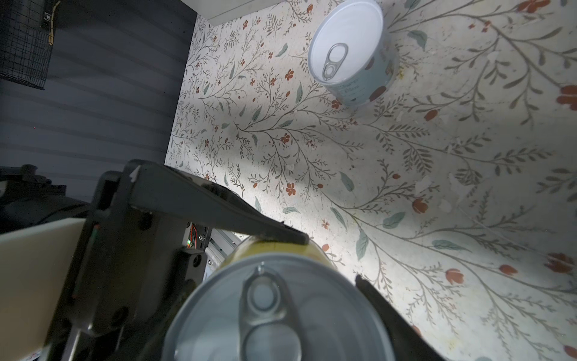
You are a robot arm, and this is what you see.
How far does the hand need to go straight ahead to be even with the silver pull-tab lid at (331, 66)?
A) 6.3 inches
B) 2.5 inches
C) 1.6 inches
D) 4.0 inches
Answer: A
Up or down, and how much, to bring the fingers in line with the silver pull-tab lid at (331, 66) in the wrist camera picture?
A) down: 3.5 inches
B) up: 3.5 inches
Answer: B
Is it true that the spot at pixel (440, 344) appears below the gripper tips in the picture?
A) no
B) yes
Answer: B
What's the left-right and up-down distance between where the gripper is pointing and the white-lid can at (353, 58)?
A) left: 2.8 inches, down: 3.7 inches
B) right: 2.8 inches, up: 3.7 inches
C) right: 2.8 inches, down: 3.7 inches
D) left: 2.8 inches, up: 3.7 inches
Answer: B
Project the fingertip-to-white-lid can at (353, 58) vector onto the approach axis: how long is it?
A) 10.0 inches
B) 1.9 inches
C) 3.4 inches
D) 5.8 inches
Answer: D
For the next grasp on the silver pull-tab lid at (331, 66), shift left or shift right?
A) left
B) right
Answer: B
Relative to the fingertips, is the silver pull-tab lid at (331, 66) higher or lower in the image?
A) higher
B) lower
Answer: A
